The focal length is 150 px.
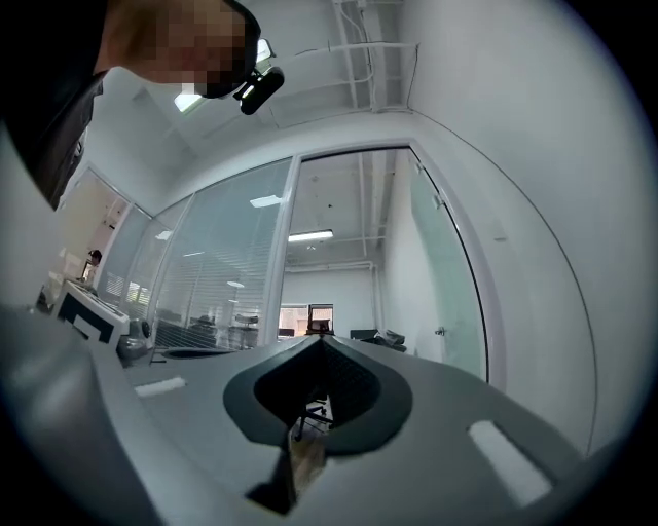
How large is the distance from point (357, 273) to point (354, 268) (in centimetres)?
18.9

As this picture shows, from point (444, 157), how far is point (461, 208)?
496 millimetres

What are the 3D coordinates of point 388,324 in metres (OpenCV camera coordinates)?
(1.604, 1.676, 3.746)

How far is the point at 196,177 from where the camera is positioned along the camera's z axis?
1635mm

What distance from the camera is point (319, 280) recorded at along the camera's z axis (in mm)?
4826

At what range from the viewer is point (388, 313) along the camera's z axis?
3811 millimetres

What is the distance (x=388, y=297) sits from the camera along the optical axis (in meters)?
3.89

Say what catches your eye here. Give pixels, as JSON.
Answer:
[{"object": "door", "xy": [447, 272]}]

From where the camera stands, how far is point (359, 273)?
15.165 feet

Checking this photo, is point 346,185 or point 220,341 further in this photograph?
point 346,185

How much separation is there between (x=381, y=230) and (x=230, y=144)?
3.82 metres

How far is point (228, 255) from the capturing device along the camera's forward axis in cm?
86.8

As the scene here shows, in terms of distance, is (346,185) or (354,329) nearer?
(346,185)

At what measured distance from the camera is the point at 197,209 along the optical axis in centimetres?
122.9

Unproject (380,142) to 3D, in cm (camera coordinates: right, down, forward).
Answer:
(43.0, -93.9, 102.6)

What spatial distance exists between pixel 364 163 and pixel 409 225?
52.61 inches

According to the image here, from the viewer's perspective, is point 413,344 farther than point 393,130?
Yes

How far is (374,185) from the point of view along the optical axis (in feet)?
8.43
